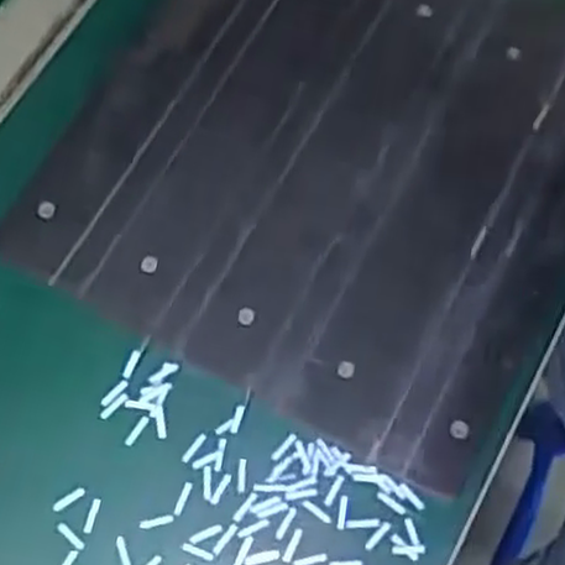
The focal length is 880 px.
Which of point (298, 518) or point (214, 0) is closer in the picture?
point (298, 518)

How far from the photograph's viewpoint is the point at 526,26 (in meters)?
0.447

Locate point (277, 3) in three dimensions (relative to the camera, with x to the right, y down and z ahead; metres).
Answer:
(-0.003, -0.147, 0.452)

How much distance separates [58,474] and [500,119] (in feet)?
0.895

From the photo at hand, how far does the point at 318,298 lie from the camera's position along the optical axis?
0.413m

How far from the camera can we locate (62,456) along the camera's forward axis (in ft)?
1.362

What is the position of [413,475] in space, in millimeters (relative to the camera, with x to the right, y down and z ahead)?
(59, 86, 398)

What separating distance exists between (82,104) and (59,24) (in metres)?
0.056

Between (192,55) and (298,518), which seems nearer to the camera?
(298,518)

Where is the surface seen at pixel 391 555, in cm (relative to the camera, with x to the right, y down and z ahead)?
(4.9, 12.1, 39.9)

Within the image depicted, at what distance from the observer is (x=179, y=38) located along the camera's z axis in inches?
17.81

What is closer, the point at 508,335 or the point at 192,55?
the point at 508,335

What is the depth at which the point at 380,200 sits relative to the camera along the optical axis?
426mm

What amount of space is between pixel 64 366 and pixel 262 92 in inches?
6.40

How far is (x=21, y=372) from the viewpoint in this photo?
0.424 metres

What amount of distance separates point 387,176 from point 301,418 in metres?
0.125

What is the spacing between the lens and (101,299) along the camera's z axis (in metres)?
0.422

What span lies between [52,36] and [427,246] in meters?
0.228

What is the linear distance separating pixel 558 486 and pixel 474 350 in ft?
2.009

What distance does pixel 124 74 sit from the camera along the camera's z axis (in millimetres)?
445

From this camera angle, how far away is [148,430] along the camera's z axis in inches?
16.47
